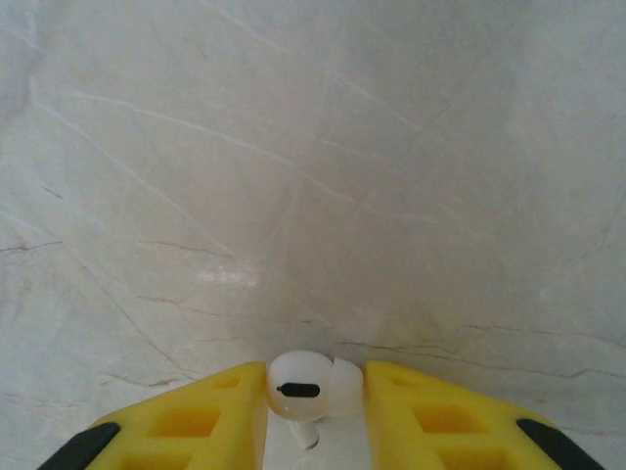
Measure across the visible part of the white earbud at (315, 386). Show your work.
True span ≈ 2.0 cm
Opposite edges: (278, 414), (348, 362)
Apparent span = √((348 - 278)² + (414 - 362)²) = 87 px
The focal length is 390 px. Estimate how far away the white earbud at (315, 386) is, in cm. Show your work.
Depth = focal length · true span / apparent span = 390 · 2.0 / 87 = 9.0 cm
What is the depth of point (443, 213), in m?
0.071
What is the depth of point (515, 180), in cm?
6.5
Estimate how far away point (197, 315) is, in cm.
9.8
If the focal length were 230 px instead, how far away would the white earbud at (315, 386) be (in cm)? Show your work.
Depth = focal length · true span / apparent span = 230 · 2.0 / 87 = 5.3 cm
